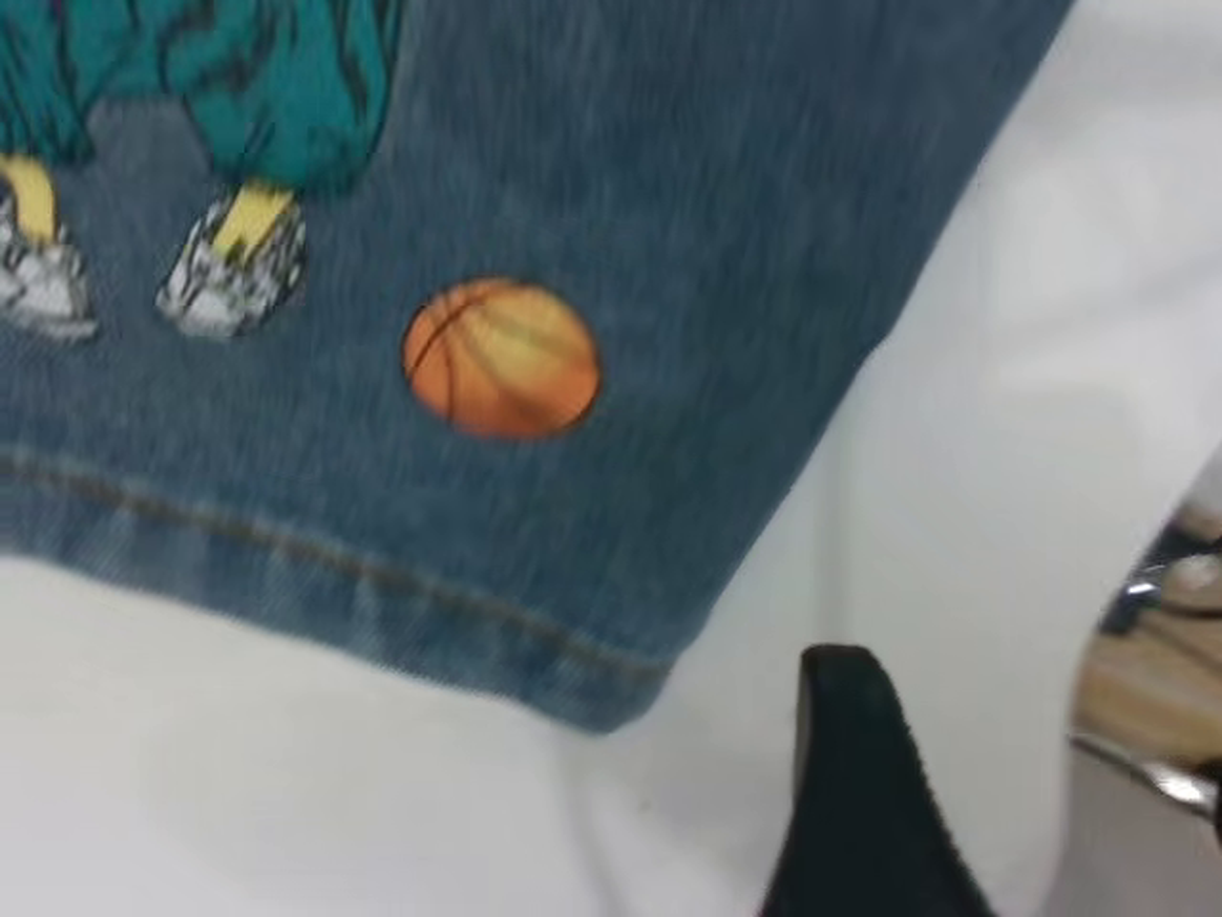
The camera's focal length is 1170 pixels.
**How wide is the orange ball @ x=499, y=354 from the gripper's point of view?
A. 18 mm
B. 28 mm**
B. 28 mm

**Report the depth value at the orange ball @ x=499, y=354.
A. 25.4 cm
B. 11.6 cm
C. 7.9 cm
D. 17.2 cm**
D. 17.2 cm

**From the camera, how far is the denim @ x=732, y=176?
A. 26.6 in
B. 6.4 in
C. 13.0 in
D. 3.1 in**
B. 6.4 in

